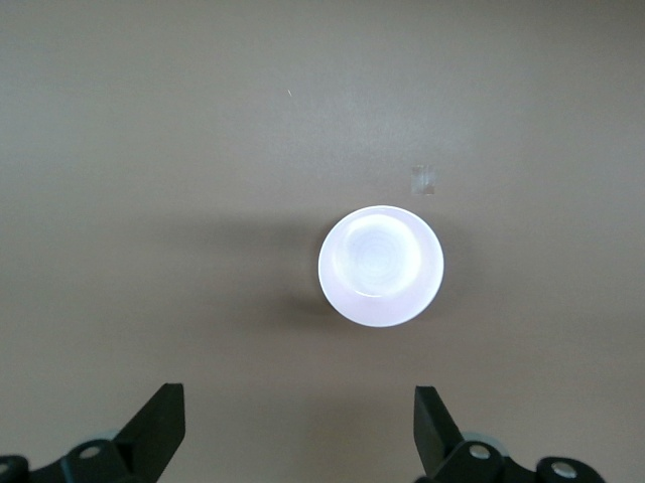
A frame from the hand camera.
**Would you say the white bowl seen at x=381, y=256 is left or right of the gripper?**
Right.

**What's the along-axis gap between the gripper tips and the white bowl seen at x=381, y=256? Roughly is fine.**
10 inches.

